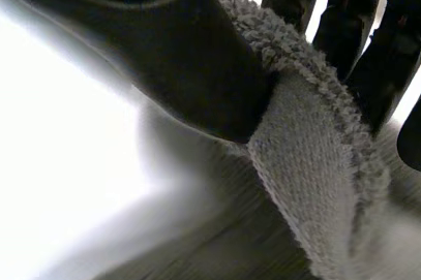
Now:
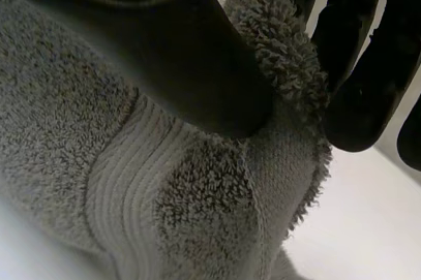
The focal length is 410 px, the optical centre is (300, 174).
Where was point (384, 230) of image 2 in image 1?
out of view
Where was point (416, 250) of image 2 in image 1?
out of view
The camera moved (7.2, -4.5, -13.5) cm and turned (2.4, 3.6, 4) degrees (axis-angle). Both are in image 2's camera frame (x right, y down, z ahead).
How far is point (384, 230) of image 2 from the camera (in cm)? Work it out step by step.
Same point in image 1: out of view, so can't triangulate
Depth ~ 55.7 cm
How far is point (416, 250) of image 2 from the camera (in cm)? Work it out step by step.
Same point in image 1: out of view, so can't triangulate
Depth ~ 56.0 cm
